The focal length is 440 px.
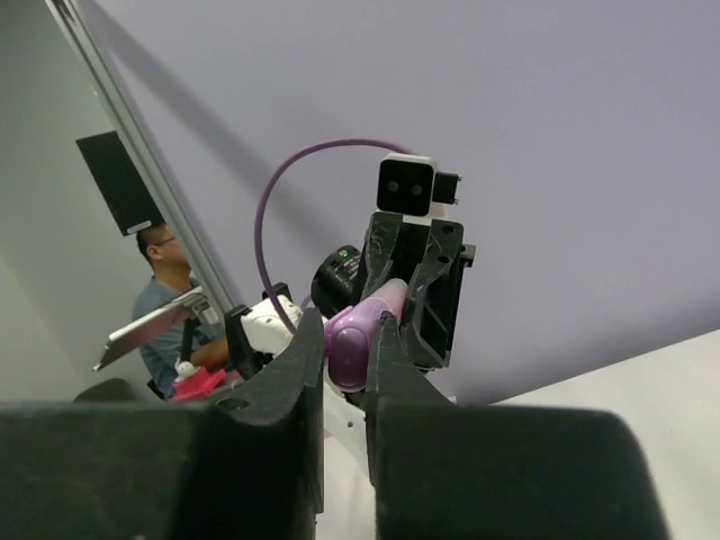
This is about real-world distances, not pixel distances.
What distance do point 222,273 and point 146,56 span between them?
368mm

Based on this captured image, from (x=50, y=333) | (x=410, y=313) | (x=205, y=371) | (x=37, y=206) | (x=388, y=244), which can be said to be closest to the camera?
(x=410, y=313)

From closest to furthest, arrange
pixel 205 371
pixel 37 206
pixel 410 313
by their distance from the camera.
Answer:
pixel 410 313 → pixel 205 371 → pixel 37 206

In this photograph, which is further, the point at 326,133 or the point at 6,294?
the point at 6,294

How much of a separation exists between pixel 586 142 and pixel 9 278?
2.73m

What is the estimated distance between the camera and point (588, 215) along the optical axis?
708 mm

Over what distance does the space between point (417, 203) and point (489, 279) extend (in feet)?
1.47

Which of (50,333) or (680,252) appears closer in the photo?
(680,252)

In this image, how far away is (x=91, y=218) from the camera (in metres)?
2.10

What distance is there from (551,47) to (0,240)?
261.2 centimetres

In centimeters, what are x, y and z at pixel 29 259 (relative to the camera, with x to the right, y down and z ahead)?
(-171.2, -3.7, 219.5)

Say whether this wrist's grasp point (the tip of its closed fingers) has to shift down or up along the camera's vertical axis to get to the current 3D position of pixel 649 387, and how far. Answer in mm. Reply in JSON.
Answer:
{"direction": "down", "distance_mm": 152}

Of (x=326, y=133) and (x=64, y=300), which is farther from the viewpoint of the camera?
(x=64, y=300)

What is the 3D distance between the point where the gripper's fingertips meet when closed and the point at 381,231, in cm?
15.9

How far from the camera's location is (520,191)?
706 millimetres

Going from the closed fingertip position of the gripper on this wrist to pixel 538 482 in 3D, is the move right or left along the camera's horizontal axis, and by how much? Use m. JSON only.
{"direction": "right", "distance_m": 0.018}

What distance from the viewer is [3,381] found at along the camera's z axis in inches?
84.57

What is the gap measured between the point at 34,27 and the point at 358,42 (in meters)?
2.00

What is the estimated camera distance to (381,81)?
67.3 centimetres

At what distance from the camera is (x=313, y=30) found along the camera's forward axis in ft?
2.17

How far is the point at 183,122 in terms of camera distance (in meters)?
0.71

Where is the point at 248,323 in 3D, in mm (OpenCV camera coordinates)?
(-151, 70, 546)

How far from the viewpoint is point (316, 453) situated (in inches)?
4.07

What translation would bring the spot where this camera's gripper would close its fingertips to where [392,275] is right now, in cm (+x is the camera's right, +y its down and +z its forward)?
(1.9, -1.4, 12.2)

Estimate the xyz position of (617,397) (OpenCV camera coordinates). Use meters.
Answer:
(0.356, 0.189, 0.630)

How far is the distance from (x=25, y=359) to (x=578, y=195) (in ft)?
8.74

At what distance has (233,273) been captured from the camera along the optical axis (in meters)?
0.78
